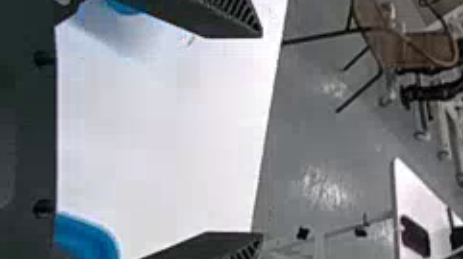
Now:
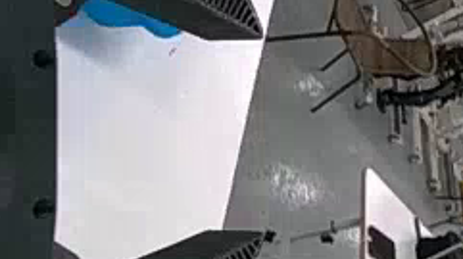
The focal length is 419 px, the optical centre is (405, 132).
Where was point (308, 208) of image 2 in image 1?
[340, 207]
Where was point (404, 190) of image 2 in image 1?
[434, 185]
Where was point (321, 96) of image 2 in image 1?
[345, 96]
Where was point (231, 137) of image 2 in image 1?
[256, 124]
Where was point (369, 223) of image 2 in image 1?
[401, 212]
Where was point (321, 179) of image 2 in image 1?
[351, 179]
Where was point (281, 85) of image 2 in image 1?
[304, 87]
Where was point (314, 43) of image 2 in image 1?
[333, 42]
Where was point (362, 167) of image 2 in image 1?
[390, 159]
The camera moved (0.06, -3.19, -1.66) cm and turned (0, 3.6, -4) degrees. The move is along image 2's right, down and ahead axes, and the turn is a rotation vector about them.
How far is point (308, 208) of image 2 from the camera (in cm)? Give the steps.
Match in image 1: (340, 207)
Lens distortion: small
With the camera's turn undone = (340, 207) rotated by (0, -3.6, 4) degrees = (308, 202)
Shift in y = 202 - 208 = -6 px, too small to triangulate
Depth ≈ 223.9 cm
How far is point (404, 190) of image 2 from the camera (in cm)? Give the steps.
Match in image 1: (434, 185)
Lens distortion: small
With the camera's turn undone = (434, 185) rotated by (0, -3.6, 4) degrees = (404, 186)
Shift in y = 186 - 190 = -4 px, too small to triangulate
Depth ≈ 375.2 cm
